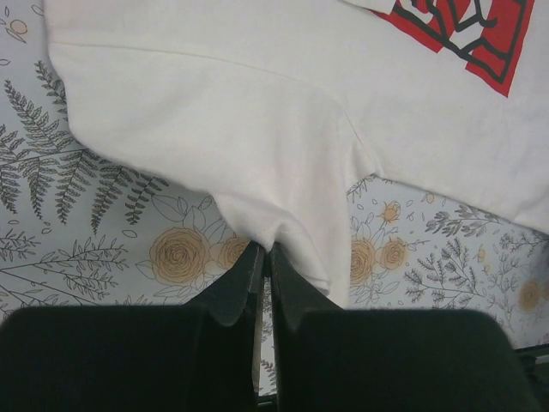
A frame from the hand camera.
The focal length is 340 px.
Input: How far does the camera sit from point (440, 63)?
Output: about 0.296 m
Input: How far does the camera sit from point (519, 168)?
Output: about 0.354 m
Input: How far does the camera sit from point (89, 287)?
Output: about 0.209 m
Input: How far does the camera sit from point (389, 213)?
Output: about 0.294 m
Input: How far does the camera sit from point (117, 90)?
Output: about 0.198 m
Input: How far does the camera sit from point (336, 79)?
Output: about 0.259 m
